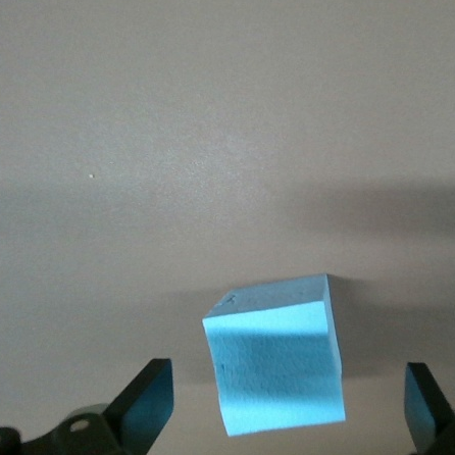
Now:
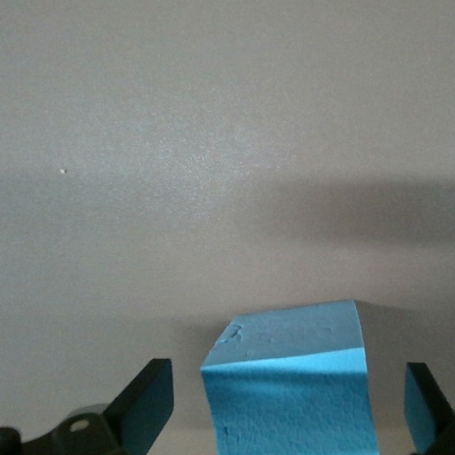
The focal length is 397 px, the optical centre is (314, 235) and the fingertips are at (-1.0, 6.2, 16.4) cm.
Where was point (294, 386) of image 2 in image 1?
[273, 332]
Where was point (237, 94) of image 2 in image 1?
[228, 110]
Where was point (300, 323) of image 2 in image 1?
[281, 291]
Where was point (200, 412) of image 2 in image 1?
[201, 360]
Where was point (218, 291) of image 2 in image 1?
[217, 269]
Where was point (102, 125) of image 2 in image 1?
[122, 139]
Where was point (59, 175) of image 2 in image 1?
[88, 179]
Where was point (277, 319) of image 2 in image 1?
[264, 289]
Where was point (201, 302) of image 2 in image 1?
[203, 278]
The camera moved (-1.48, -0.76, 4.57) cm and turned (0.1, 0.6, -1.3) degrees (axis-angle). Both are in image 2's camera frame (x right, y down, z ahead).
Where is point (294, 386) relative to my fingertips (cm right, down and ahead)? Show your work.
Match in image 1: (273, 332)
Lens distortion: small
Corrected for the turn = (273, 332) rotated by (-0.1, -0.6, 1.3) degrees = (267, 332)
Parallax in y = 332 - 386 = -54 px
Pixels from centre = 332 - 235 = 97 px
Depth = (focal length * move down - pixels from centre * move ahead) / parallax = (397 * (-0.76) - 97 * 4.57) / (-54) = (-301.72 - 443.29) / (-54) = -745.01 / (-54) = 13.8 cm
Right of the camera = (x - centre x) * depth / focal length = (294 - 314) * 13.8 / 397 = -0.7 cm
Down from the camera = (y - centre y) * depth / focal length = (386 - 235) * 13.8 / 397 = 5.2 cm
From the fingertips = (right, down, depth) - fingertips = (-0.7, 5.2, 13.8) - (-1.0, 6.2, 16.4) = (0.3, -1.0, -2.6) cm
Is that point where the fingertips would close? maybe
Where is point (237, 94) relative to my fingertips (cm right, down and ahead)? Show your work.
Match in image 1: (228, 110)
Lens distortion: small
Corrected for the turn = (228, 110) rotated by (-0.1, -0.6, 1.3) degrees = (227, 109)
Parallax in y = 109 - 94 = 15 px
Pixels from centre = 109 - 235 = -126 px
Depth = (focal length * move down - pixels from centre * move ahead) / parallax = (397 * (-0.76) - (-126) * 4.57) / 15 = (-301.72 - (-575.82)) / 15 = 274.1 / 15 = 18.3 cm
Right of the camera = (x - centre x) * depth / focal length = (237 - 314) * 18.3 / 397 = -3.5 cm
Down from the camera = (y - centre y) * depth / focal length = (94 - 235) * 18.3 / 397 = -6.5 cm
From the fingertips = (right, down, depth) - fingertips = (-3.5, -6.5, 18.3) - (-1.0, 6.2, 16.4) = (-2.5, -12.7, 1.9) cm
Is that point where the fingertips would close? no
